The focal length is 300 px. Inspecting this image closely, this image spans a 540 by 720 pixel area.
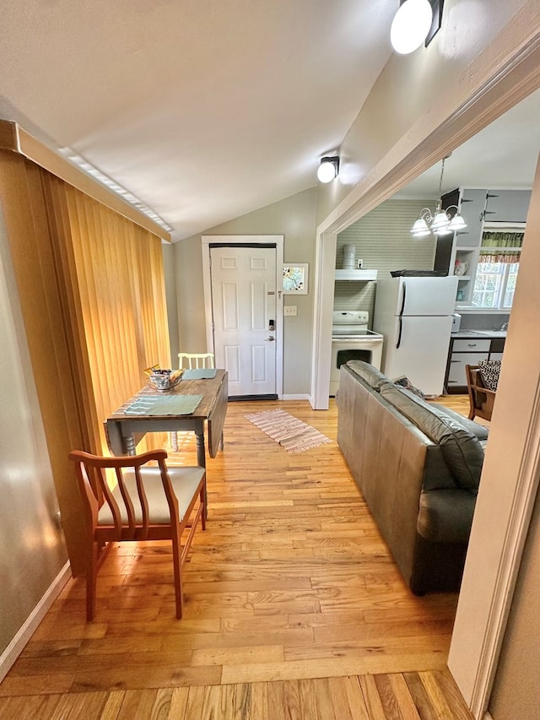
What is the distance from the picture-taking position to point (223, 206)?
118 inches

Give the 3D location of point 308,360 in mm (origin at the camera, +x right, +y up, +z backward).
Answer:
(527, -12, -4082)

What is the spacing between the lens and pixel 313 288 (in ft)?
12.4

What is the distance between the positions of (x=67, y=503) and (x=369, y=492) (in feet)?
5.74

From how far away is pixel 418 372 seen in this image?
3.98 m

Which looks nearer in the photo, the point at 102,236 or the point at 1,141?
the point at 1,141

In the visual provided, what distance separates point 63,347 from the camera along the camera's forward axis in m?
1.42

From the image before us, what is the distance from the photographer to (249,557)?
5.56 ft

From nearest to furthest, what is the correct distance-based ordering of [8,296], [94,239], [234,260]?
1. [8,296]
2. [94,239]
3. [234,260]

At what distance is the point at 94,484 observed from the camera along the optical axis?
143cm

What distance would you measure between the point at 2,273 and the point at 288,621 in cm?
195

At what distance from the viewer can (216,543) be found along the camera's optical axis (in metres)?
1.79

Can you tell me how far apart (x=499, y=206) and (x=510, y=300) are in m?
1.29

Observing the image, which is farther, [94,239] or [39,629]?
[94,239]

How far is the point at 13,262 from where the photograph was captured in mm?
1208

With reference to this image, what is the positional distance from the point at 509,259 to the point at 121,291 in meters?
4.96

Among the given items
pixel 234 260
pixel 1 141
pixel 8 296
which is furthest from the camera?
pixel 234 260

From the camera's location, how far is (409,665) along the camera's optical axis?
1.21 meters

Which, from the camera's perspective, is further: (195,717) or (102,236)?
(102,236)

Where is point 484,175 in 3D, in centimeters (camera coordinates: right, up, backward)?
(247, 212, -342)

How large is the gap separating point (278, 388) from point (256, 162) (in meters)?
2.68

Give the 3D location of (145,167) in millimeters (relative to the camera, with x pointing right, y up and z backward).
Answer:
(-736, 1137, -1758)

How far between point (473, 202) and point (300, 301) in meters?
2.59
